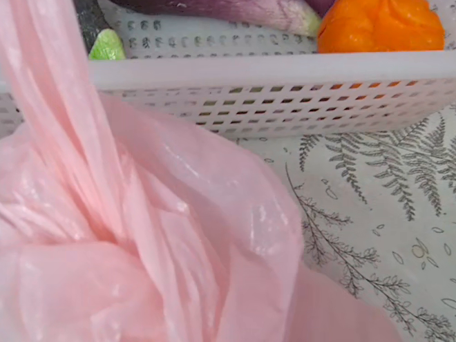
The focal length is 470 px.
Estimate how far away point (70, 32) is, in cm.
9.2
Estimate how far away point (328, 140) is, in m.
0.313
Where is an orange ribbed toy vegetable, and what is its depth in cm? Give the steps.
Pixel: (381, 19)
Edge pixels: (324, 17), (434, 14)
Apparent size = sqrt((434 - 324)^2 + (17 - 14)^2) = 110 px
True size: about 6.3 cm
Depth = focal length * true size / apparent size = 470 * 6.3 / 110 = 26.9 cm
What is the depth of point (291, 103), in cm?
24.9
